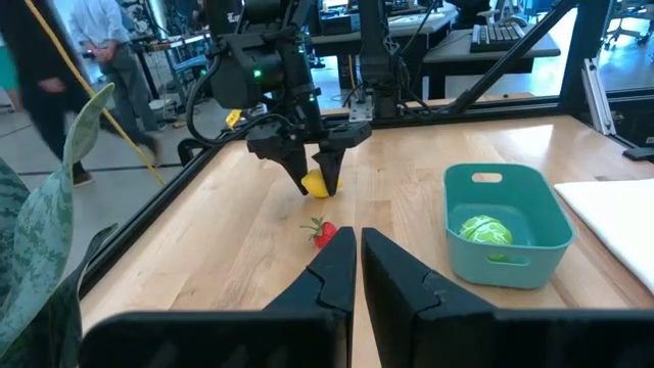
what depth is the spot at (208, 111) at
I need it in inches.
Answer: Depth: 144.6 in.
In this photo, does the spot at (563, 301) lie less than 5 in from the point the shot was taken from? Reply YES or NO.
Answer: NO
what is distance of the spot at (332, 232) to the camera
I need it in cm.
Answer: I'd estimate 38.0 cm.
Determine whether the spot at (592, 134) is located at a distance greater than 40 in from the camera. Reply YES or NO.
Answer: NO
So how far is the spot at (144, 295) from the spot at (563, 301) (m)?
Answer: approx 0.412 m
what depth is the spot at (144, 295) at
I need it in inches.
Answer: Depth: 14.0 in.
